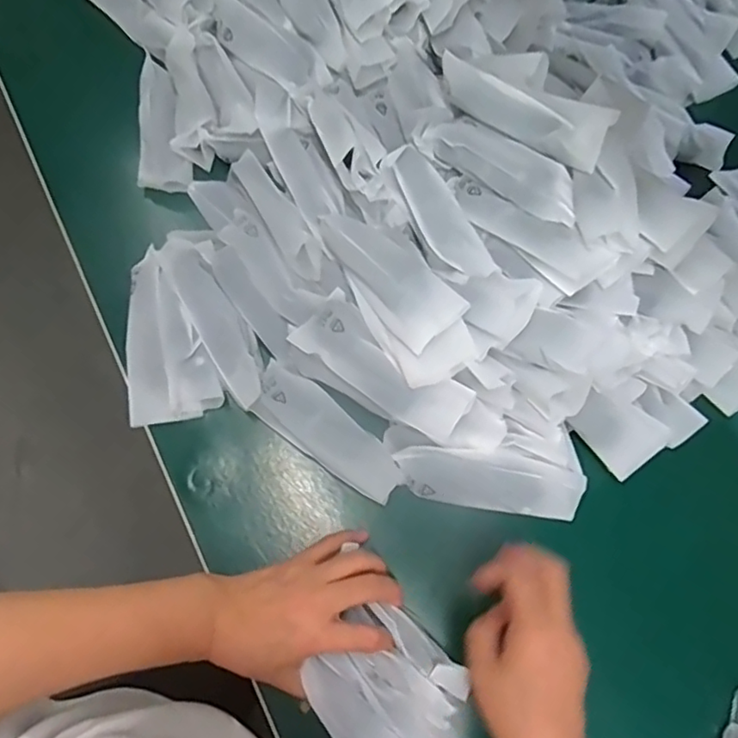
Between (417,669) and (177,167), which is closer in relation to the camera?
(417,669)

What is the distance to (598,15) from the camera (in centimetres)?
63.1

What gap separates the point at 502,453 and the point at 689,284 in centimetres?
20.1

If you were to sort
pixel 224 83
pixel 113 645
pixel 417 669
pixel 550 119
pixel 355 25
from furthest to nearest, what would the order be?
pixel 224 83 → pixel 355 25 → pixel 550 119 → pixel 417 669 → pixel 113 645

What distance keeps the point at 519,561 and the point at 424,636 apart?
0.330 feet

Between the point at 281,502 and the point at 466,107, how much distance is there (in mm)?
373

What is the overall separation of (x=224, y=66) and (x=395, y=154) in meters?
0.230

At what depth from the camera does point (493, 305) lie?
1.495 ft

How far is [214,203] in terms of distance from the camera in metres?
0.561

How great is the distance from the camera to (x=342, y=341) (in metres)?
0.494

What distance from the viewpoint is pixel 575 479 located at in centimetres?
48.1

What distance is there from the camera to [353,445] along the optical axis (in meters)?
0.508

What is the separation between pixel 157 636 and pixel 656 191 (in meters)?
0.477

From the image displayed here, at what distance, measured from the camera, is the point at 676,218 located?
0.454 m

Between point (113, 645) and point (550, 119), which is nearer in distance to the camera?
point (113, 645)

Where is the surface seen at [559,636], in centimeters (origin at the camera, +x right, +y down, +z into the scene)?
(12.1, 17.0, 38.1)

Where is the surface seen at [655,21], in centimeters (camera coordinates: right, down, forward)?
(29.3, -35.6, 61.1)

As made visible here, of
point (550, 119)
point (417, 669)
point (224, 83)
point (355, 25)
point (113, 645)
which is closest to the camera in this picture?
point (113, 645)

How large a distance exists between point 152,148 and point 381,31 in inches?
9.64

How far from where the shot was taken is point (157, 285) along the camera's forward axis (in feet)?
1.735

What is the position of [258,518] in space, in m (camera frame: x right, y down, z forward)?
(-0.094, 0.127, 0.507)

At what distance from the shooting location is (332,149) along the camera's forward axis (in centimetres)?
50.6

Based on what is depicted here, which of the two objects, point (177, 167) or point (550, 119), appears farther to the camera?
point (177, 167)
